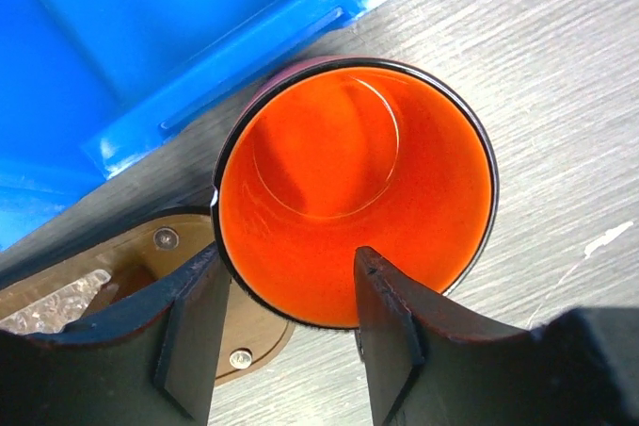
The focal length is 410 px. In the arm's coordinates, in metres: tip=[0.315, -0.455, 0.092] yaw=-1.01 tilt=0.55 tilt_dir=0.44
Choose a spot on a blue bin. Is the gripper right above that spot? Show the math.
Blue bin: pixel (63, 68)
Going straight down, the gripper lands at: (285, 214)
Offset right in the image: about -0.091 m
Offset up in the image: about 0.063 m
Image right, in the arm's axes = (cos(yaw), sin(yaw)) = (cos(-1.01), sin(-1.01)) = (0.532, -0.847)
Image up, in the arm's axes = (-sin(yaw), cos(yaw)) = (0.847, 0.532)
Move = offset right * image right + offset up * image up = -0.091 * (0.532, -0.847) + 0.063 * (0.847, 0.532) = (0.005, 0.111) m
Goal = tip + move = (0.315, -0.455) + (0.005, 0.111) = (0.320, -0.344) m
Length of the move = sqrt(0.005^2 + 0.111^2) = 0.111 m
Lined up (within 0.02 m)? 0.111 >= 0.02, so no
